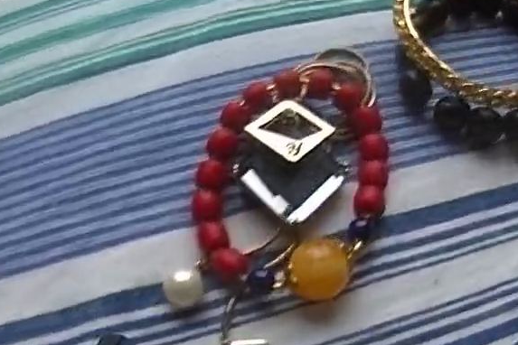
Can you tell whether the amber bead at (320, 272) is broader than 4.2 cm? Write 1 for yes and 0 for no. 0
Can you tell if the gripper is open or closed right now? No, the gripper isn't visible in this photo, so I can't tell whether it is open or closed.
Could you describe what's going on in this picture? Some jewelry is lying on striped fabric. In the middle is a loop of red beads with a large yellow-orange bead, a white pearl-like bead and a dark square piece with a metallic frame above it. Part of a gold-colored ring-shaped band and some black beads can be seen at the upper right.
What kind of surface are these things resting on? They are resting on a striped cloth in white, blue and green.
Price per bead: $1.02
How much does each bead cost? Each bead costs $1.02.
